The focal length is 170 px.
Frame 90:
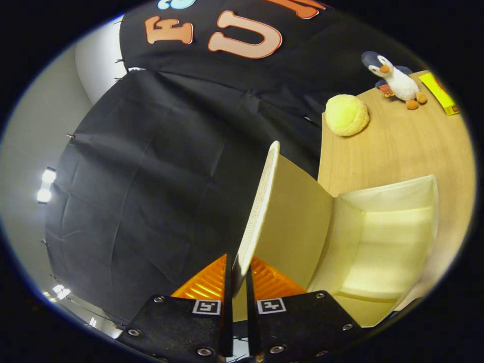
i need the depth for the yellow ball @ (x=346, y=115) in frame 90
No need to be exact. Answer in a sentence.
It's about 43 cm away.
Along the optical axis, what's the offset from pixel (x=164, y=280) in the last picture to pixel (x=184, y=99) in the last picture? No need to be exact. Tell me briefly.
About 20 cm further away.
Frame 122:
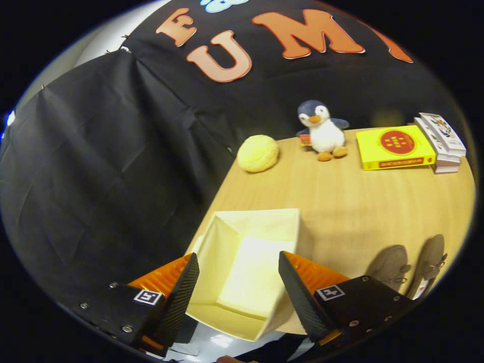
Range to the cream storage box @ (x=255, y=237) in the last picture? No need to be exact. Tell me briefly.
43 cm, roughly.
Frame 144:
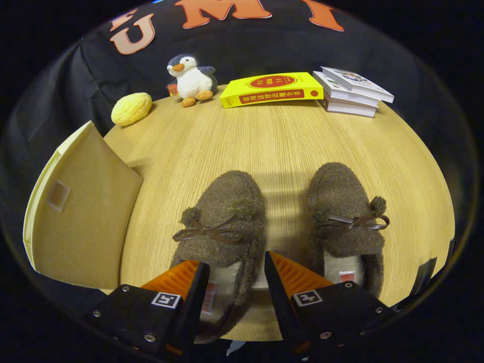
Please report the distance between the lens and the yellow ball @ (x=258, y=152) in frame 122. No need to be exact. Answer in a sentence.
That's 61 cm.
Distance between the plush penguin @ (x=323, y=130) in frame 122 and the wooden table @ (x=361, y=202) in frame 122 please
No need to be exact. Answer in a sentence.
That's roughly 30 cm.
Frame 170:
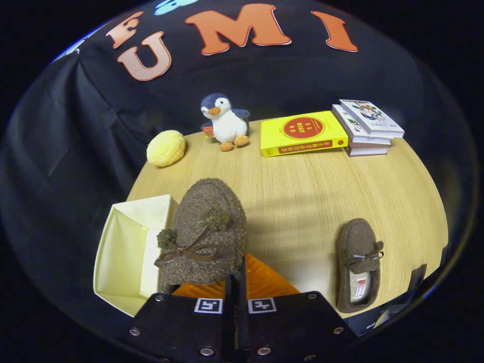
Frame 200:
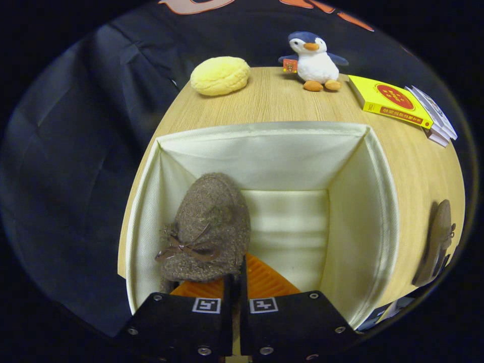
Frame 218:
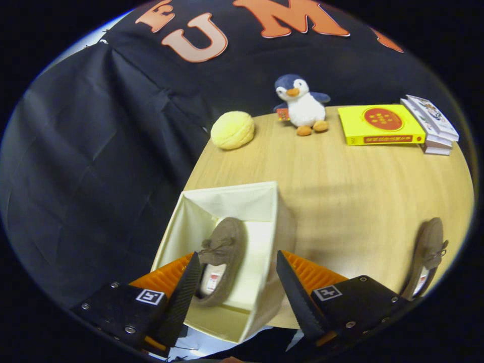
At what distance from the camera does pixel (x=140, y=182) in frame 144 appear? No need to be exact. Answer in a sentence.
It's about 29 cm away.
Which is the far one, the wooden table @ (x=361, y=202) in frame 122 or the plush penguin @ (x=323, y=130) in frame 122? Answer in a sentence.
The plush penguin is the farther one.
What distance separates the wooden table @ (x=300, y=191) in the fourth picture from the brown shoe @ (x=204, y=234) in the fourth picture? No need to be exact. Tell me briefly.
34 cm
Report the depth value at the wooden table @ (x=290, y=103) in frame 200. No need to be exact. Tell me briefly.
Estimated at 37 cm.
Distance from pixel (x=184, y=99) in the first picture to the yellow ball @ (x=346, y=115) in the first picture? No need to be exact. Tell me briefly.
Estimated: 84 cm.
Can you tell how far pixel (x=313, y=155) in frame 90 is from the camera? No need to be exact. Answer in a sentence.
That's 106 cm.
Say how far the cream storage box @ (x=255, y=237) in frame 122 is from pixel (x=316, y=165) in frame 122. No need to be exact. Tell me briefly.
Looks like 35 cm.
